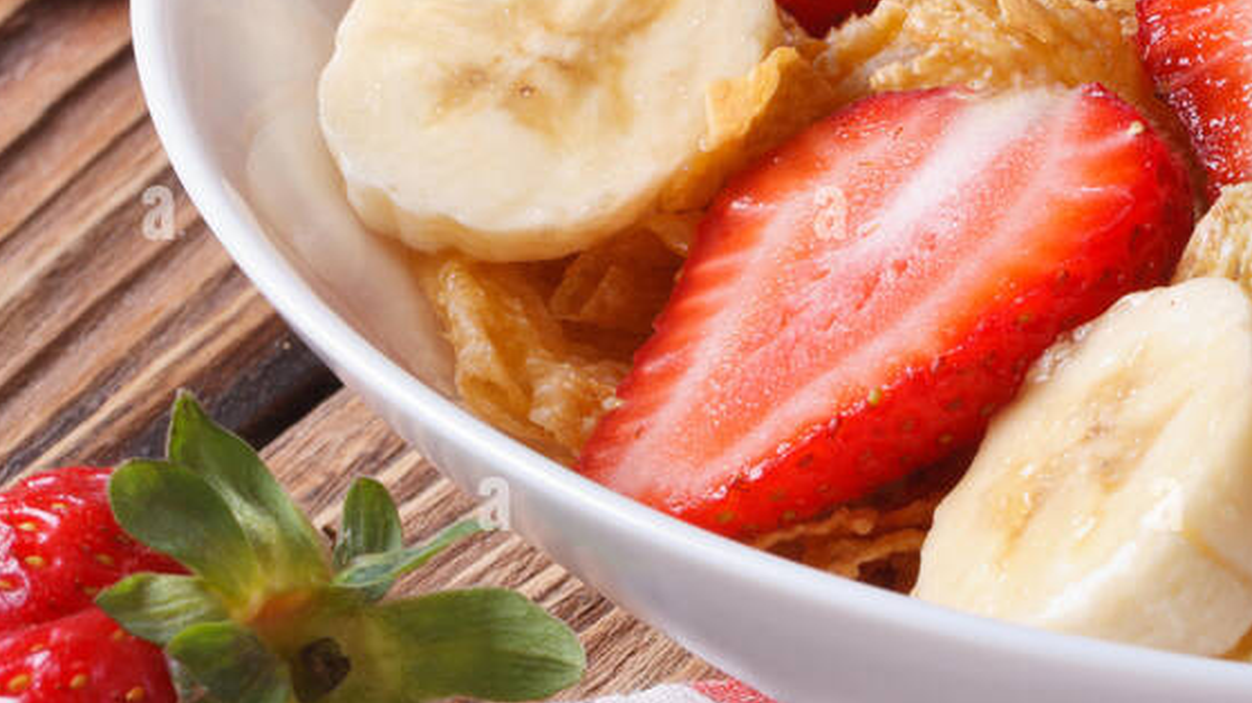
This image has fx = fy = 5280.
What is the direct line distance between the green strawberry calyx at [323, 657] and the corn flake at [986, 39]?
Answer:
Roughly 5.5 cm.
